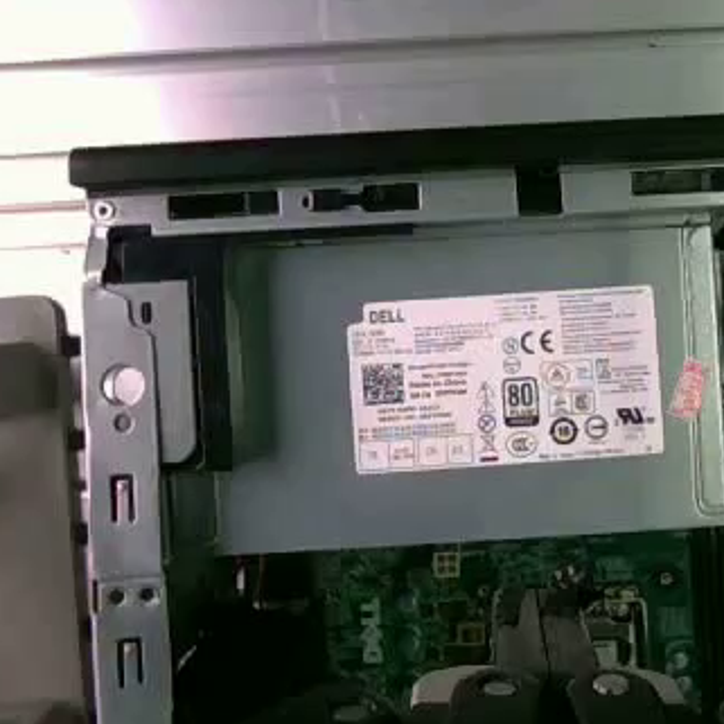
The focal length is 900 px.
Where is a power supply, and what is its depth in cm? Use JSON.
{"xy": [463, 400], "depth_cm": 22.4}
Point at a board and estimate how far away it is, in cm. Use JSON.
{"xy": [420, 592], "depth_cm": 36.2}
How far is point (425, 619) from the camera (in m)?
0.362
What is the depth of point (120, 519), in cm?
20.8
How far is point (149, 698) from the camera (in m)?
0.207
